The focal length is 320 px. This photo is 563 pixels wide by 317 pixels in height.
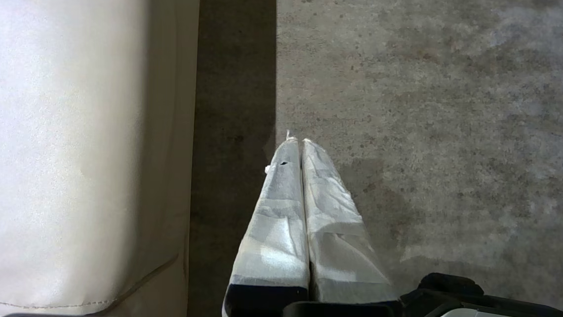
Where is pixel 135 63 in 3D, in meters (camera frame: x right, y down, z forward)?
(-0.093, -0.060, 0.202)

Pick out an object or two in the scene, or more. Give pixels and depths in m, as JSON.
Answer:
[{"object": "cream leather sofa", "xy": [52, 146], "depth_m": 0.179}]

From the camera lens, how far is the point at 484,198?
64.3 cm

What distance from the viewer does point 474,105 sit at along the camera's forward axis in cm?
66.6

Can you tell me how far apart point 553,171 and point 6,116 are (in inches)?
33.66

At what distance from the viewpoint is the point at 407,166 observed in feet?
2.100

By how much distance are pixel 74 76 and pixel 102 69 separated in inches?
0.63

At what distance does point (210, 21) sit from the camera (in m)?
0.647

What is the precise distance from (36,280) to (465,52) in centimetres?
78.1

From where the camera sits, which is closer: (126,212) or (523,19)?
(126,212)

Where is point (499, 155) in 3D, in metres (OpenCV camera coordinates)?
(0.436, -0.006, 0.656)

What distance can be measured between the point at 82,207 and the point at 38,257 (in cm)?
3.6

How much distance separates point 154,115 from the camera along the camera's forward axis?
221 mm

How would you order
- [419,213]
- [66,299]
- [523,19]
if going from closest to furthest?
[66,299] < [419,213] < [523,19]

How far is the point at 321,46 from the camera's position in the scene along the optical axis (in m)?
0.659

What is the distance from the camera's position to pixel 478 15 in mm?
692

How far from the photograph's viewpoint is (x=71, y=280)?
17.6 centimetres

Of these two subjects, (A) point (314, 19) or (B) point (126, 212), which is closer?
(B) point (126, 212)
